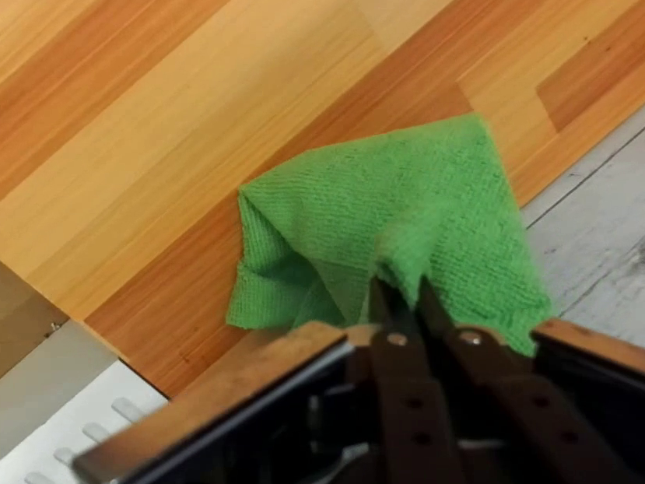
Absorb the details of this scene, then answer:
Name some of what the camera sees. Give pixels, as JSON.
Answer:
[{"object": "green cloth", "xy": [370, 198]}]

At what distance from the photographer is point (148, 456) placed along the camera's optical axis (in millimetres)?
83

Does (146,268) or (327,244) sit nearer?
(327,244)

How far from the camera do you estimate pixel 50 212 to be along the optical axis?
0.746 ft

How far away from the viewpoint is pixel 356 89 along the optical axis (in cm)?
24.6

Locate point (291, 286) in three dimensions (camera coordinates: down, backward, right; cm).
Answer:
(2.0, -25.3, -1.4)

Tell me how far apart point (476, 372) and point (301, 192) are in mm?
118

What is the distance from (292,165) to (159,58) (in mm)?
66

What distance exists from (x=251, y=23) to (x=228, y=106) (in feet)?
0.108

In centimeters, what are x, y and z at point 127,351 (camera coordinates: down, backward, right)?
(4.9, -25.4, -8.8)

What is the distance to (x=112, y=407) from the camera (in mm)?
262

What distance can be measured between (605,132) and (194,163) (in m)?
0.202

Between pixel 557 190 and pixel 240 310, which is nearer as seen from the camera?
pixel 240 310

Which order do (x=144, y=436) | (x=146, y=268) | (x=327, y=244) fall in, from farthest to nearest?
(x=146, y=268)
(x=327, y=244)
(x=144, y=436)

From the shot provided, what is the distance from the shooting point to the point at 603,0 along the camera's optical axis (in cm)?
26.3

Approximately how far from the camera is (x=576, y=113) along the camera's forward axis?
0.280 meters

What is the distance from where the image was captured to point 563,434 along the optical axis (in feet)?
0.282

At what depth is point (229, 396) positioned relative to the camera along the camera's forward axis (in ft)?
0.329
